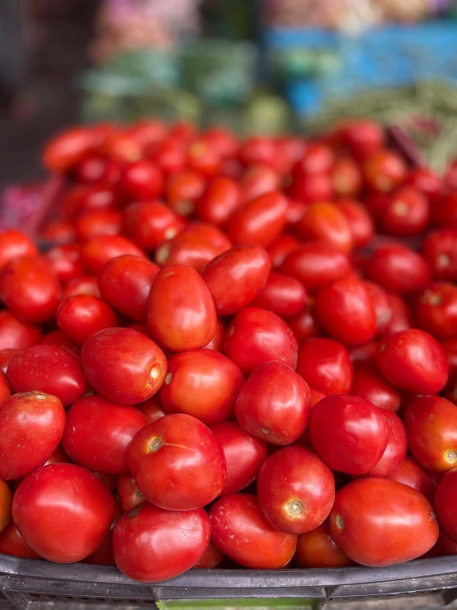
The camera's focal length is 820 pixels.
[INFO] distance between the plum tomato seen at (382, 522) and the point at (21, 289) (mm): 309
[INFO] the plum tomato seen at (382, 522) depth (mm): 487
[INFO] measured distance the point at (375, 387) to the point at (365, 357) (mm): 53
